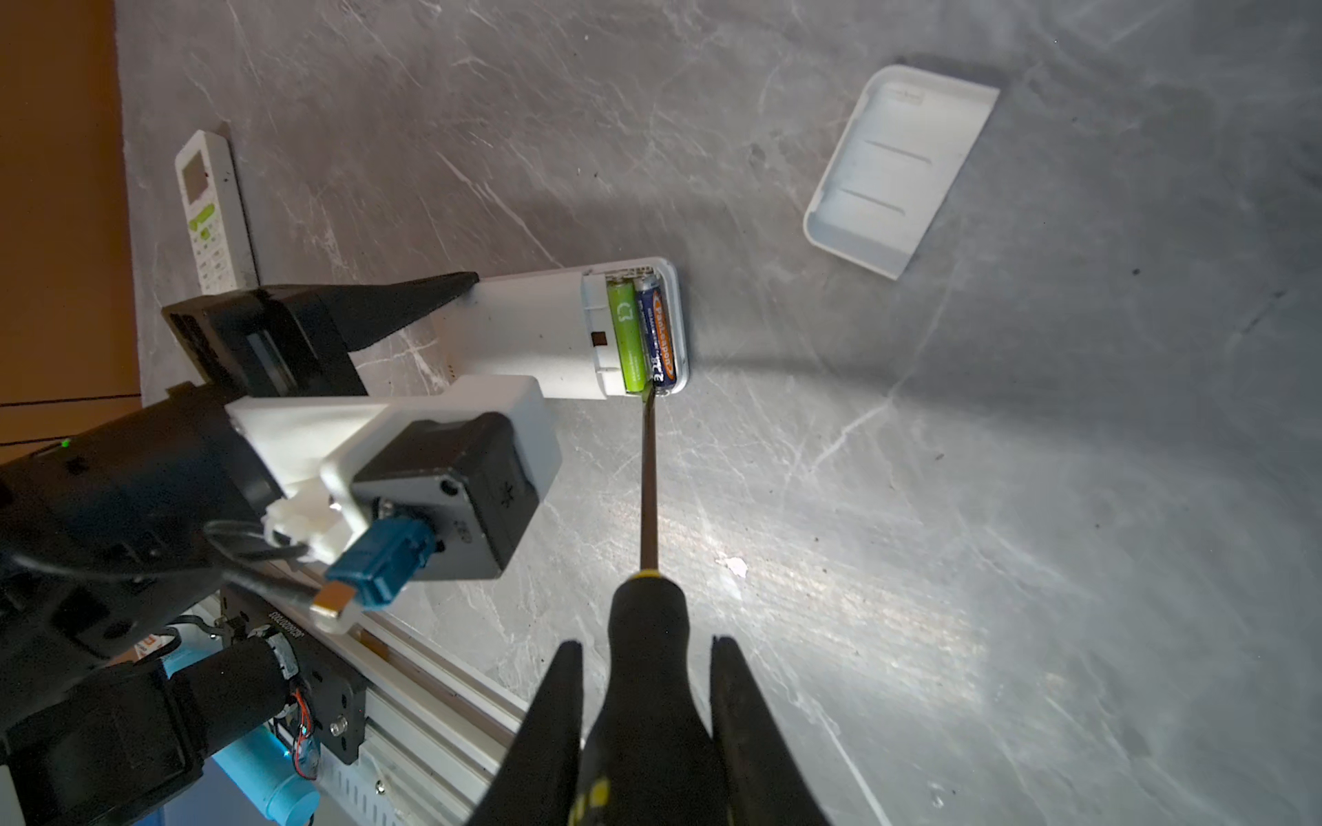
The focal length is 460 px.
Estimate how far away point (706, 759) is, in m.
0.065
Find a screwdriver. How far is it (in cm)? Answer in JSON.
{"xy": [648, 628], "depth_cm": 8.7}
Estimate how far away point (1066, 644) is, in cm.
15.0
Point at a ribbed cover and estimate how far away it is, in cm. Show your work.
Location: (897, 167)
Edge pixels: (841, 134), (950, 188)
Span in the image = √((950 - 841)² + (188 - 134)²) = 122 px
True span ≈ 3.9 cm
Depth = focal length × true span / span in the image = 460 × 3.9 / 122 = 14.7 cm
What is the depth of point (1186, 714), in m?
0.139
